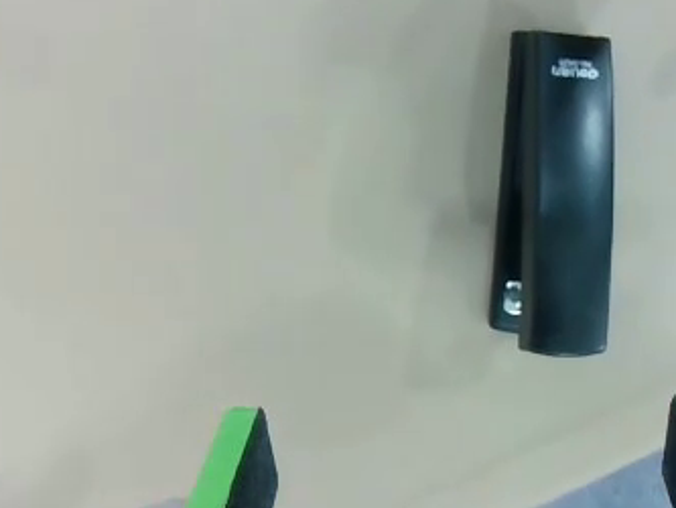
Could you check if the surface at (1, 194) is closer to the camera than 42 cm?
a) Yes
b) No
a
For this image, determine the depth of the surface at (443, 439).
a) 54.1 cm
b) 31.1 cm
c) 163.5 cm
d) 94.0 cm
b
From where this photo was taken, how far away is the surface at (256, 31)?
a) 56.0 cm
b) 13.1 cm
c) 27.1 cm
c
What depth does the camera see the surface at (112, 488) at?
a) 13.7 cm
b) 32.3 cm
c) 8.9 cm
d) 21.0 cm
b
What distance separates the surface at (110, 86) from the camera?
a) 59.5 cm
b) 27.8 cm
b
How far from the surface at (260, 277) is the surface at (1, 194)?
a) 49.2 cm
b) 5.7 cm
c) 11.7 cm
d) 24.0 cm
c
